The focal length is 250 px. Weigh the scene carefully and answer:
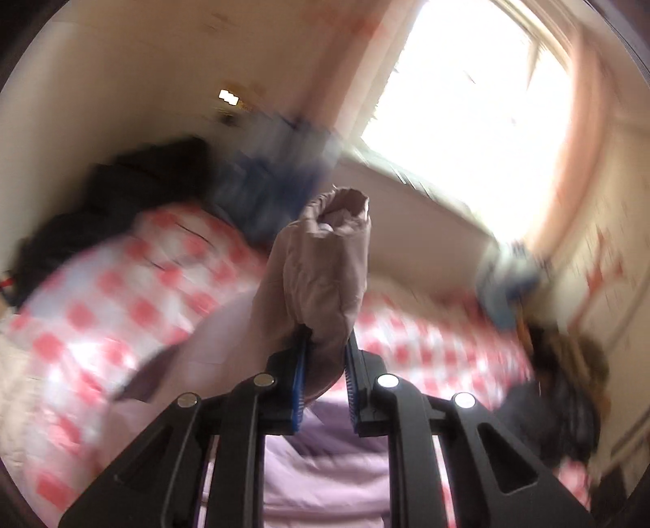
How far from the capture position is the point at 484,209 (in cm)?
104.7

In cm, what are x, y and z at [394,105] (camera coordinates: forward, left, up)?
(85.1, -28.7, 69.8)

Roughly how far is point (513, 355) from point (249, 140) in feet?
4.189

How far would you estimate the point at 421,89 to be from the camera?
0.806 m

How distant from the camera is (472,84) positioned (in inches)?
30.04

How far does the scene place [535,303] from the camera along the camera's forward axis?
120.5 centimetres

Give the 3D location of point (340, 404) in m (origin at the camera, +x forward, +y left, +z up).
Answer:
(0.498, -0.033, -0.291)

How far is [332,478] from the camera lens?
32.8 centimetres

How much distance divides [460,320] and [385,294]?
0.429m

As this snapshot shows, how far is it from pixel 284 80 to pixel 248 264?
22.35 inches

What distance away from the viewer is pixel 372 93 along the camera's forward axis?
2.614ft

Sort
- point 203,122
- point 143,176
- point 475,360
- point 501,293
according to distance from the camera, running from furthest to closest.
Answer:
1. point 501,293
2. point 475,360
3. point 203,122
4. point 143,176

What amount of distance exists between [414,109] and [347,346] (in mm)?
1112

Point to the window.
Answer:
(467, 114)

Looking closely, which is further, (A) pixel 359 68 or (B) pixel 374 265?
(B) pixel 374 265

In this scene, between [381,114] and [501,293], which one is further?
[501,293]

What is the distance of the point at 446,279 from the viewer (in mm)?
1090

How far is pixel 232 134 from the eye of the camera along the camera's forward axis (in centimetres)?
69.9
